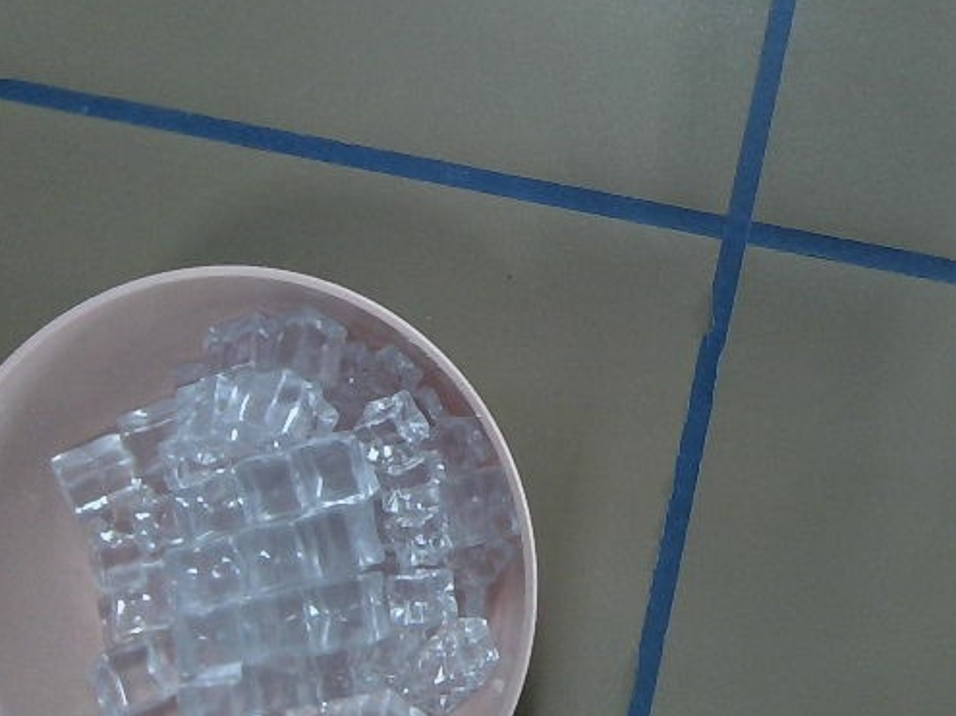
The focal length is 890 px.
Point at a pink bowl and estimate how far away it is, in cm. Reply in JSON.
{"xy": [105, 359], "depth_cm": 31.2}
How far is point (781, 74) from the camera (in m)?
0.378
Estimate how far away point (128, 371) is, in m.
0.326
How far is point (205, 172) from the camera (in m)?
0.389
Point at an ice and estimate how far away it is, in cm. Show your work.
Location: (97, 468)
Edge pixels: (85, 445), (107, 496)
Size in pixels = √((107 - 85)² + (496 - 445)²) = 56 px
Actual size ≈ 2.1 cm
Distance = focal length · actual size / size in pixels = 890 · 2.1 / 56 = 33.4 cm
